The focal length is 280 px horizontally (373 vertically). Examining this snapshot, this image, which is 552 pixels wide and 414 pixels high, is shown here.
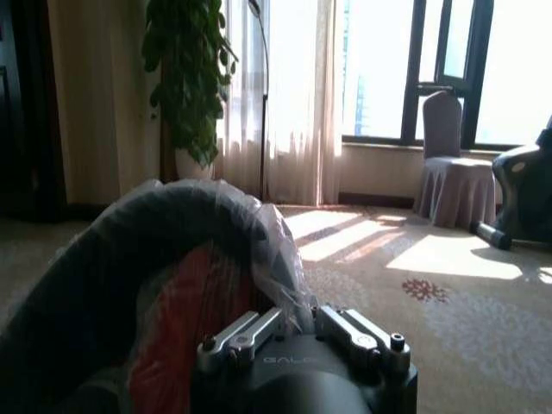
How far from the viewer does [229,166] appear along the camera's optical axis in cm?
300.8

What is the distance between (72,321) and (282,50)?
9.469ft

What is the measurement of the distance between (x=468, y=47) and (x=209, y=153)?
2.661 metres

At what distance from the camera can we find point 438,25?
2.819 metres

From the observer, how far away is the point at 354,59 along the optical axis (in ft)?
9.609

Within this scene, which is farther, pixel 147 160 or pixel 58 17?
pixel 147 160

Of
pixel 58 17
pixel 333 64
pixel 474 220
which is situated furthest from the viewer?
pixel 333 64

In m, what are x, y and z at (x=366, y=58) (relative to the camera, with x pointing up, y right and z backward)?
(1.205, 0.916, -2.919)

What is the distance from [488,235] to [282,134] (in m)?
1.887

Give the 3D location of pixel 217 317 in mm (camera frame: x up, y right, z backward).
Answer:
(-57, -44, -204)

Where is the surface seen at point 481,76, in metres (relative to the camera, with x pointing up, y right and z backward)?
(1.026, 2.045, -2.801)

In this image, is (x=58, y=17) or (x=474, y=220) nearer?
(x=58, y=17)

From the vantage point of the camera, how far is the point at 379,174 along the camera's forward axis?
2.911 m

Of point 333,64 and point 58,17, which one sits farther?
point 333,64

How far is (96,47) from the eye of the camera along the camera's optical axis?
6.603 ft

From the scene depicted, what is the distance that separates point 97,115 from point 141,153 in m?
0.404

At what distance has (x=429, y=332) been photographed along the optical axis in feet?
3.677

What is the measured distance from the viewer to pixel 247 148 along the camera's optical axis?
2.968 meters

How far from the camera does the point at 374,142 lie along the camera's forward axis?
296.9 cm

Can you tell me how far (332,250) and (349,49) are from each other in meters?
1.854

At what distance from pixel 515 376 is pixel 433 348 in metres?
0.243

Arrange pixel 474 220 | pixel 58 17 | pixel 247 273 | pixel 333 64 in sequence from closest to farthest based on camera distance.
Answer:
pixel 247 273, pixel 58 17, pixel 474 220, pixel 333 64

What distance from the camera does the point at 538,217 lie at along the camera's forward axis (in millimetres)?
2040
